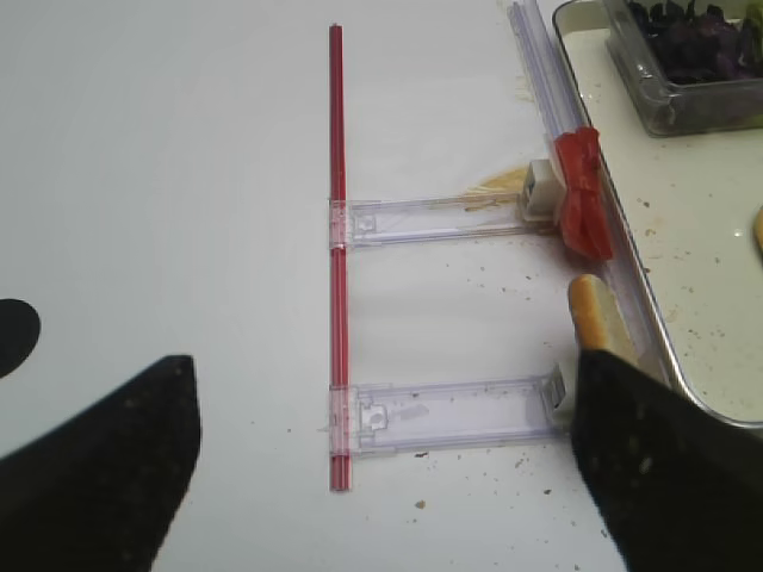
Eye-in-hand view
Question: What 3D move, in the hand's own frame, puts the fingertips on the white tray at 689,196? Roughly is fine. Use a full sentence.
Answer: It's 21 cm to the right, 4 cm down and 29 cm forward.

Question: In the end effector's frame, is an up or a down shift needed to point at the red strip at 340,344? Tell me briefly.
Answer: The gripper should go down.

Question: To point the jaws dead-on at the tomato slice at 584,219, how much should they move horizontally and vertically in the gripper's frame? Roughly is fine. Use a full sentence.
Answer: The gripper should go 12 cm to the right and 4 cm down.

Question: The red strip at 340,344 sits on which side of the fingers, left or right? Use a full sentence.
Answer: To bring the tool in line with the red strip at 340,344, nudge it left.

